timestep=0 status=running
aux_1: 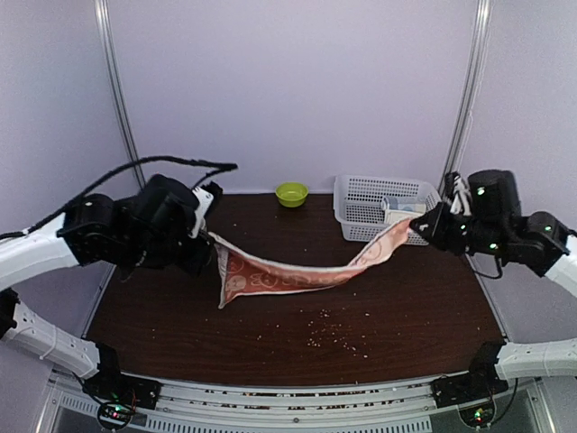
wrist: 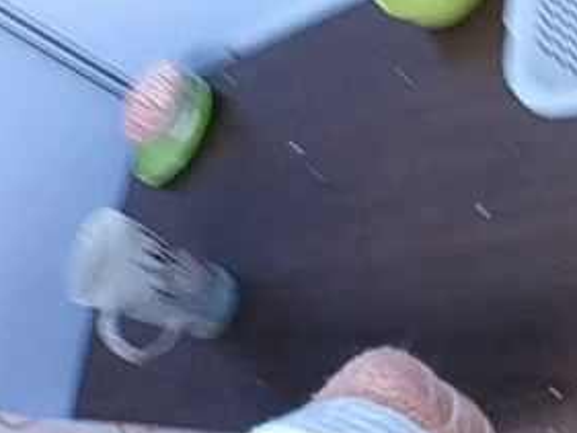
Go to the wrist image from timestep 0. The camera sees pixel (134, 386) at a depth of 69.7 centimeters.
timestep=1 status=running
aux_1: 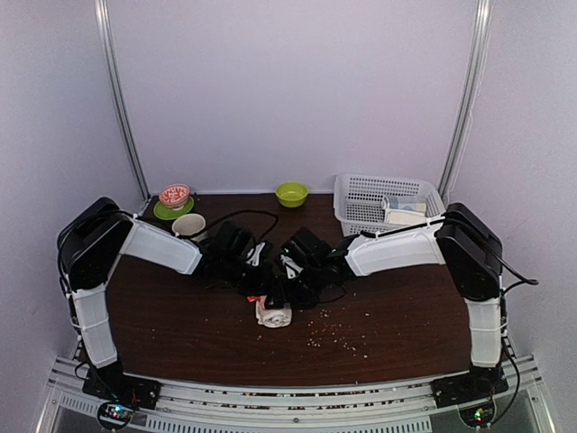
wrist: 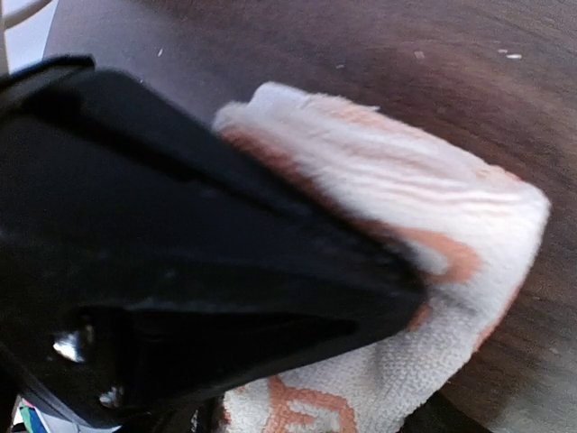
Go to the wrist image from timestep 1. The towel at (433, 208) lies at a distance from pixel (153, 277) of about 5.6 centimeters.
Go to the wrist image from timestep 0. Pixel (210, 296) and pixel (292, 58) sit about 25.3 centimeters from each other.
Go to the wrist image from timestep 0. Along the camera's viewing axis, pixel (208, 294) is 61.4 centimeters out.
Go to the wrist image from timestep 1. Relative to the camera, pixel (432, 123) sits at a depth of 7.9 centimeters.
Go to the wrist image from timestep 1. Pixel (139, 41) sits 15.2 centimeters from the camera.
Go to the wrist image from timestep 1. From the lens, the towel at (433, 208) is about 6.2 centimeters away.
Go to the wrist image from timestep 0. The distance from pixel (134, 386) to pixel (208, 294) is 16.2 centimeters.
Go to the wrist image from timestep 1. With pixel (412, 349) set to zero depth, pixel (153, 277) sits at -4.1 centimeters.
